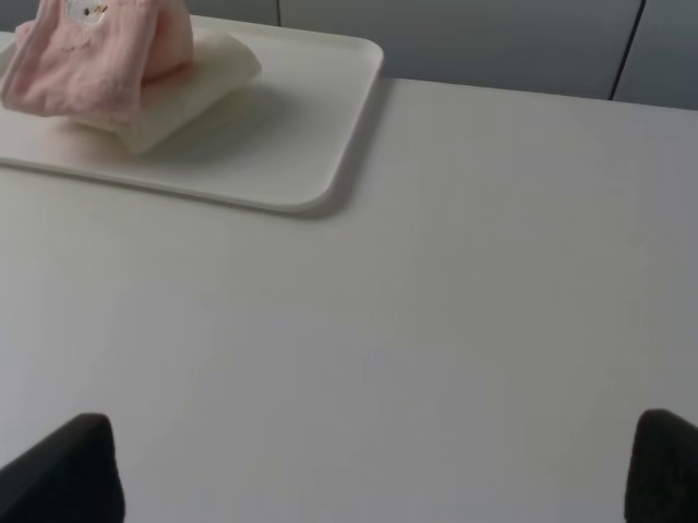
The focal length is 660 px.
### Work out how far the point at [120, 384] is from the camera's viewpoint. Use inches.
16.5 in

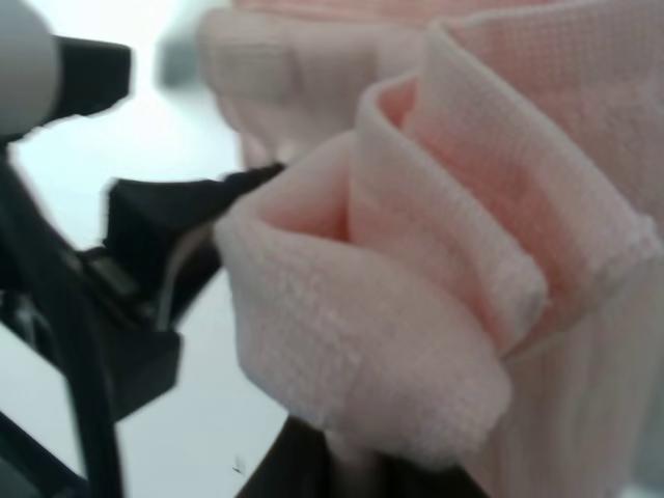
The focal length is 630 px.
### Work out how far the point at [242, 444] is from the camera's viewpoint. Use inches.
12.7 in

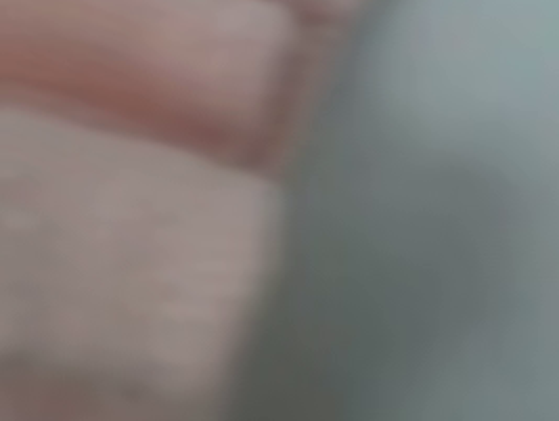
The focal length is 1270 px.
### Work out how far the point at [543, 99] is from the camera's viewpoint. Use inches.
5.1 in

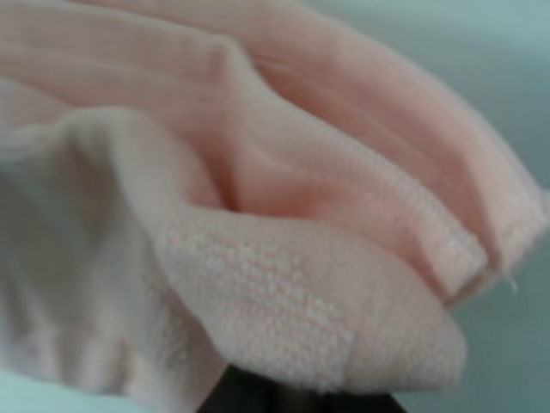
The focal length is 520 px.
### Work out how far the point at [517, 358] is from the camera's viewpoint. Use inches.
6.1 in

